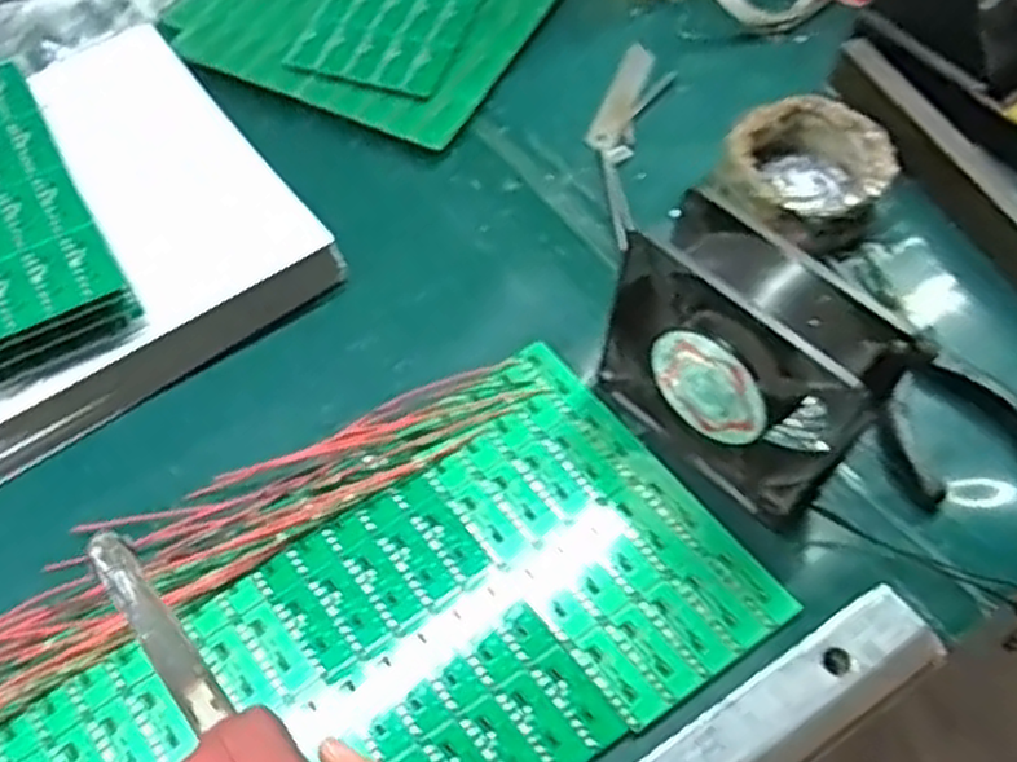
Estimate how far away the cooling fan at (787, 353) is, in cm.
44.1
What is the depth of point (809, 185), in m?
0.52
